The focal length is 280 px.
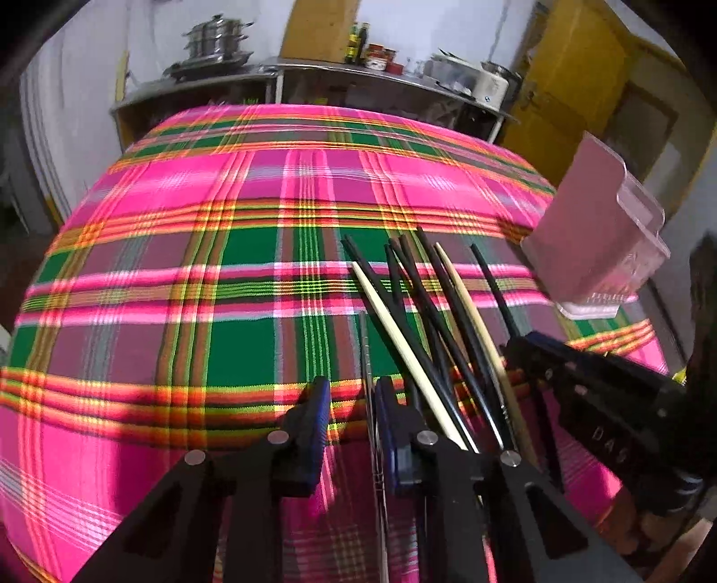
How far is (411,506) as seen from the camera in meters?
0.103

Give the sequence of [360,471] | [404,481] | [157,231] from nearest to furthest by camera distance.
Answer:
[404,481], [360,471], [157,231]

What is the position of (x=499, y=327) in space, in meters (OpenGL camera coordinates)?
(0.098, -0.009, -0.169)

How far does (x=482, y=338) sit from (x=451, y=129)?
1.607m

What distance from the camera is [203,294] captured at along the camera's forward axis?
0.142 metres

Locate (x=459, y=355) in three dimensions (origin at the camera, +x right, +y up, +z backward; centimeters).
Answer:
(5.9, -2.4, -14.8)

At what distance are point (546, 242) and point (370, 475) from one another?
24.4 cm

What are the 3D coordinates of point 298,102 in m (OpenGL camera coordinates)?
(-0.283, 1.047, -1.046)

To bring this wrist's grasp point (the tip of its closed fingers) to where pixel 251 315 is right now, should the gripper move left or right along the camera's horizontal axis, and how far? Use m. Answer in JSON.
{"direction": "left", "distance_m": 0.056}

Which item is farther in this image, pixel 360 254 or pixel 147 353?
pixel 360 254

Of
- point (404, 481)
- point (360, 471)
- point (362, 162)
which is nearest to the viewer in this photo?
point (404, 481)

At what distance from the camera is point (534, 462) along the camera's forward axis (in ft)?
0.390

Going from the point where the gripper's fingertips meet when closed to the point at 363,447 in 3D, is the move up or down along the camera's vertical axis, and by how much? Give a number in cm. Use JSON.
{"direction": "down", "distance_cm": 2.7}

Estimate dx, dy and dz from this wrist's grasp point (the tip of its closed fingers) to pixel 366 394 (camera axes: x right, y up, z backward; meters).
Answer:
(0.006, -0.005, 0.000)

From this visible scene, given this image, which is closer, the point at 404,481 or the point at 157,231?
the point at 404,481

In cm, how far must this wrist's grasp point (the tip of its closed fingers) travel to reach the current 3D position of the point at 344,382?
0.5

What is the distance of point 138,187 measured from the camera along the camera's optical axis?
0.187 m

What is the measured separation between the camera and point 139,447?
0.090 metres

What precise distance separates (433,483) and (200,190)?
0.253m

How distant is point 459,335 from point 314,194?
0.157 meters

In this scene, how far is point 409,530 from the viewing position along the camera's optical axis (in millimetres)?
96

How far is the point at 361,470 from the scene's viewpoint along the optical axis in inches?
4.33

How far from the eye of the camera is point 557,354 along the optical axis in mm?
124

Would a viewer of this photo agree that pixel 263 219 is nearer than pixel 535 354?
No

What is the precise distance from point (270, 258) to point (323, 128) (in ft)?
0.861

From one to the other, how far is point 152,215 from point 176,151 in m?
0.138

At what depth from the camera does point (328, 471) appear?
0.107 meters
